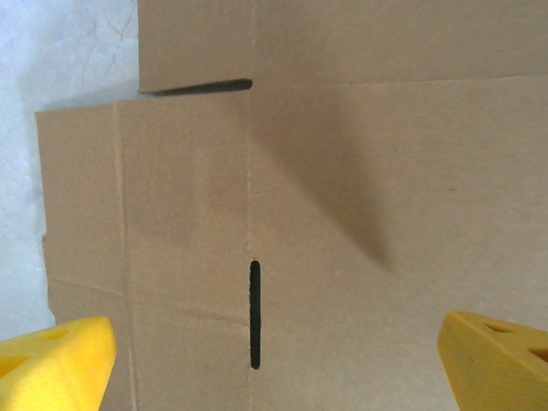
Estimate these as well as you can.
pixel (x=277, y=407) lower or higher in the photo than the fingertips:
lower
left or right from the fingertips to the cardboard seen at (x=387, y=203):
right
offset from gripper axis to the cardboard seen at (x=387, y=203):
right 1 in and up 1 in
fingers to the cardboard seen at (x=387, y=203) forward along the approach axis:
1 in
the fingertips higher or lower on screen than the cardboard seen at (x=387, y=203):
lower
